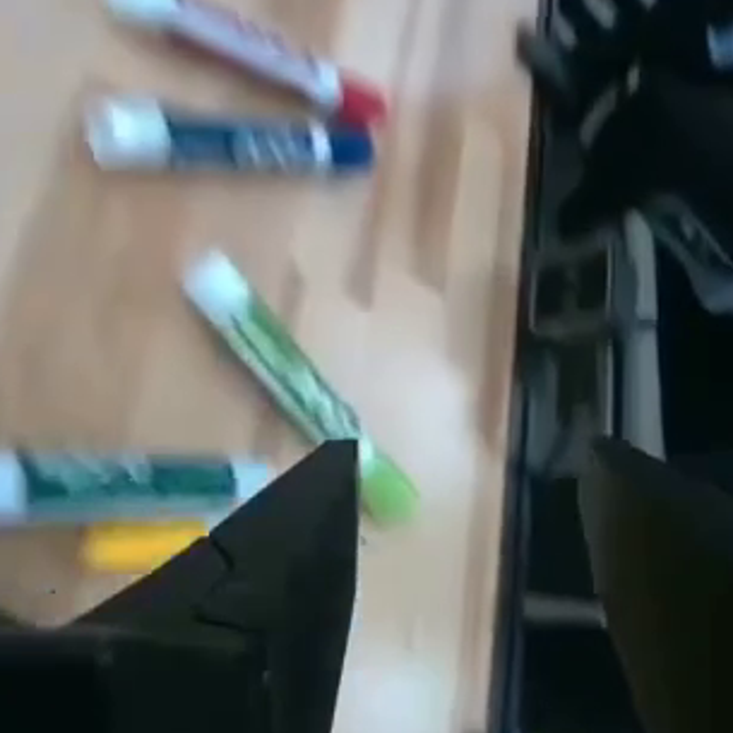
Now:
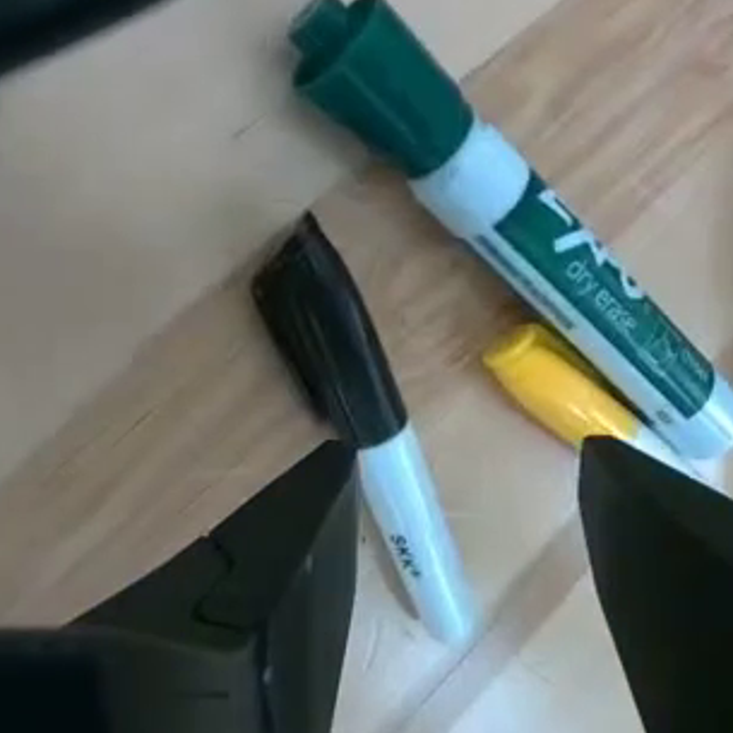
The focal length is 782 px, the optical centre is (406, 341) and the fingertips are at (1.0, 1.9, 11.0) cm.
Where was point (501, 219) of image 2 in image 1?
[26, 500]
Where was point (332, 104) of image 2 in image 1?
out of view
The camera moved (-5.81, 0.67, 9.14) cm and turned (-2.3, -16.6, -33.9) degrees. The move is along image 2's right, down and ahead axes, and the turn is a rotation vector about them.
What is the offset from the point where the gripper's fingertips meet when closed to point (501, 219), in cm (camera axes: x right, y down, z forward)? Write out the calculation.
Same point in image 1: (26, 500)
Lens distortion: small
Without the rotation = (26, 500) rotated by (2.3, 16.6, 33.9) degrees = (255, 302)
Parallax in x = 255 - 501 = -246 px
Pixels from centre = 255 - 406 = -151 px
Depth = (focal length × move right - pixels from centre × move ahead) / parallax = (782 × (-5.81) - (-151) × 9.14) / (-246) = (-4543.42 - (-1380.14)) / (-246) = -3163.28 / (-246) = 12.9 cm
Right of the camera = (x - centre x) × depth / focal length = (501 - 406) × 12.9 / 782 = 1.6 cm
Down from the camera = (y - centre y) × depth / focal length = (219 - 341) × 12.9 / 782 = -2.0 cm
Offset = (right, down, depth) - fingertips = (1.6, -2.0, 12.9) - (1.0, 1.9, 11.0) = (0.6, -3.9, 1.9) cm
Between the fingers? no
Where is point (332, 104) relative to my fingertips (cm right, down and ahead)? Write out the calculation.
Same point in image 1: out of view, so can't triangulate
Estimated depth ≈ 11.0 cm
Right of the camera = (x - centre x) × depth / focal length = (332 - 406) × 11.0 / 782 = -1.0 cm
Down from the camera = (y - centre y) × depth / focal length = (104 - 341) × 11.0 / 782 = -3.3 cm
Offset = (right, down, depth) - fingertips = (-1.0, -3.3, 11.0) - (1.0, 1.9, 11.0) = (-2.0, -5.2, 0.0) cm
Between the fingers? no
